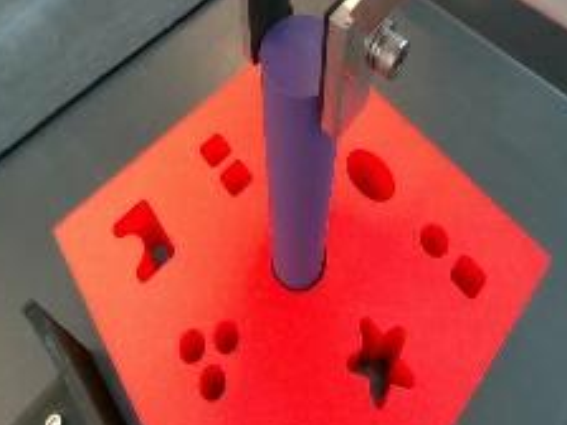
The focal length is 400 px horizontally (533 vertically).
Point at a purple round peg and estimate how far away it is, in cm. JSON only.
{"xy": [299, 155], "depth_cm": 15.7}
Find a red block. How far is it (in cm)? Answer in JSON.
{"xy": [229, 370], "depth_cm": 22.1}
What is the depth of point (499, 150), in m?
0.345
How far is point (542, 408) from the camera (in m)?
0.255
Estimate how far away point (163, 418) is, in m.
0.210
